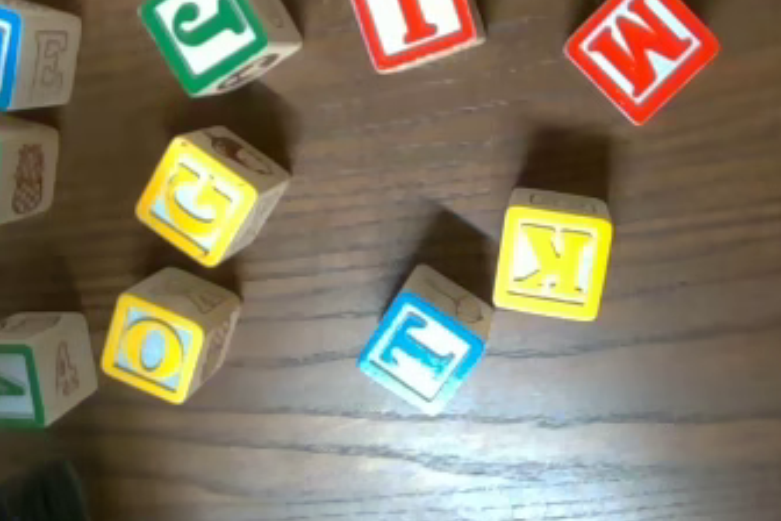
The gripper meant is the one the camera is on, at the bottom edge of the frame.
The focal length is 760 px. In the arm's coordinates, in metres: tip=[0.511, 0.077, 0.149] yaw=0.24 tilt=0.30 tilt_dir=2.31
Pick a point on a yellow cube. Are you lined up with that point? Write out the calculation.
Yellow cube: pixel (559, 229)
Going straight down, the gripper lands at: (509, 274)
Gap right in the image ≈ 0.014 m
Gap up in the image ≈ 0.013 m
Image right, in the arm's axes = (cos(yaw), sin(yaw)) = (cos(0.24), sin(0.24)) = (0.971, 0.238)
Image up, in the arm's axes = (-sin(yaw), cos(yaw)) = (-0.238, 0.971)
Move = gap right × image right + gap up × image up = 0.014 × (0.971, 0.238) + 0.013 × (-0.238, 0.971) = (0.011, 0.016) m
Target = tip + move = (0.511, 0.077) + (0.011, 0.016) = (0.522, 0.093) m
Length of the move = √(0.011² + 0.016²) = 0.019 m
Lined up (within 0.02 m)? 0.019 < 0.02, so yes
